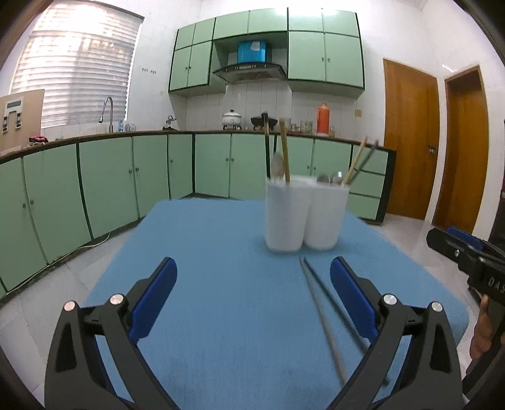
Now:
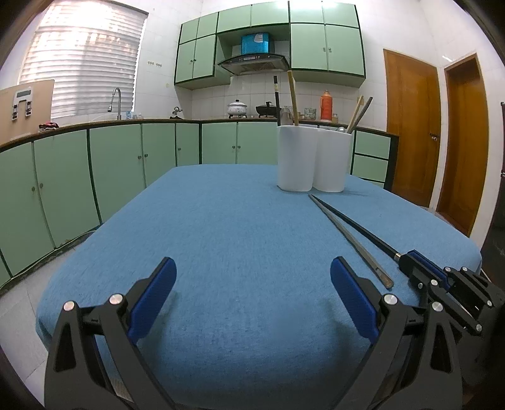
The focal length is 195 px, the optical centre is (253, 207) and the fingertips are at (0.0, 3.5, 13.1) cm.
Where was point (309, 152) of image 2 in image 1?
[300, 211]
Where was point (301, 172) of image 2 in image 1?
[291, 232]
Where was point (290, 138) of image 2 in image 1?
[280, 198]
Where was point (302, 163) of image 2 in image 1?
[291, 224]
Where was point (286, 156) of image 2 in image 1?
[275, 216]
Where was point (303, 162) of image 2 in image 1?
[292, 224]
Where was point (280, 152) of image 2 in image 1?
[268, 208]
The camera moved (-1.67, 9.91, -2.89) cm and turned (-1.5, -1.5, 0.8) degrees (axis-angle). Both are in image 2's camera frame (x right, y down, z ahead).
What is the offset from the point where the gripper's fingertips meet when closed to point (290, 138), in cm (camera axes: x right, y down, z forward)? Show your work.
Match in image 1: (280, 198)
Lens distortion: too large to triangulate
Depth by eye ≈ 32.8 cm
Right of the camera ≈ 6.6 cm
Down from the camera ≈ -12.2 cm
From the fingertips = (right, down, depth) − fingertips = (6.6, -12.2, 32.8) − (0.0, 3.5, 13.1) = (6.6, -15.7, 19.7) cm
Between the fingers? no
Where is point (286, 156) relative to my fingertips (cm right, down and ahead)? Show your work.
Match in image 1: (275, 216)
Lens distortion: small
Without the rotation = (275, 216) rotated by (1.5, 1.5, -0.8) degrees = (280, 211)
Parallax in y = 211 − 156 = 55 px
Pixels from centre = 211 − 207 = 4 px
Depth = (focal length × move down − pixels from centre × move ahead) / parallax = (195 × 9.91 − 4 × (-2.89)) / 55 = (1932.45 − (-11.56)) / 55 = 1944.01 / 55 = 35.3 cm
Right of the camera ≈ 6.1 cm
Down from the camera ≈ -9.5 cm
From the fingertips = (right, down, depth) − fingertips = (6.1, -9.5, 35.3) − (0.0, 3.5, 13.1) = (6.1, -13.0, 22.2) cm
Between the fingers? no
